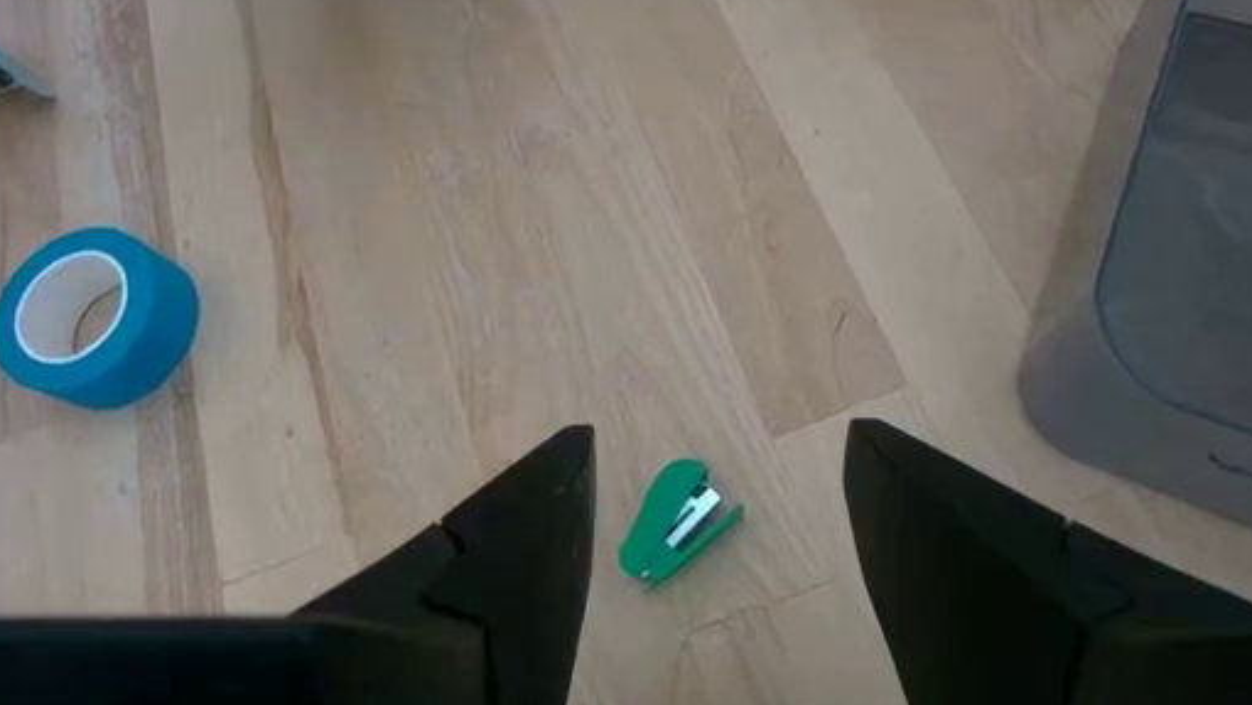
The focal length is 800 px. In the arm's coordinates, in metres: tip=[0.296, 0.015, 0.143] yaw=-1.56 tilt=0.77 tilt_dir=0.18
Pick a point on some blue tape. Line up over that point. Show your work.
Blue tape: at (94, 261)
Where the gripper would land: (755, 561)
Offset right in the picture ≈ -0.232 m
Offset up in the picture ≈ 0.105 m
Picture right, in the arm's axes = (cos(yaw), sin(yaw)) = (cos(-1.56), sin(-1.56)) = (0.011, -1.000)
Picture up, in the arm's axes = (-sin(yaw), cos(yaw)) = (1.000, 0.011)
Move = offset right * picture right + offset up * picture up = -0.232 * (0.011, -1.000) + 0.105 * (1.000, 0.011) = (0.102, 0.233) m
Goal = tip + move = (0.296, 0.015) + (0.102, 0.233) = (0.398, 0.248) m
Length of the move = sqrt(0.102^2 + 0.233^2) = 0.254 m
Lined up before moving (within 0.02 m)? 0.254 >= 0.02, so no
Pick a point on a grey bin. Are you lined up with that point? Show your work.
Grey bin: at (1223, 364)
Where the gripper would land: (755, 561)
Offset right in the picture ≈ 0.149 m
Offset up in the picture ≈ 0.056 m
Picture right, in the arm's axes = (cos(yaw), sin(yaw)) = (cos(-1.56), sin(-1.56)) = (0.011, -1.000)
Picture up, in the arm's axes = (-sin(yaw), cos(yaw)) = (1.000, 0.011)
Move = offset right * picture right + offset up * picture up = 0.149 * (0.011, -1.000) + 0.056 * (1.000, 0.011) = (0.058, -0.148) m
Goal = tip + move = (0.296, 0.015) + (0.058, -0.148) = (0.354, -0.133) m
Length of the move = sqrt(0.058^2 + (-0.148)^2) = 0.159 m
Lined up (within 0.02 m)? 0.159 >= 0.02, so no
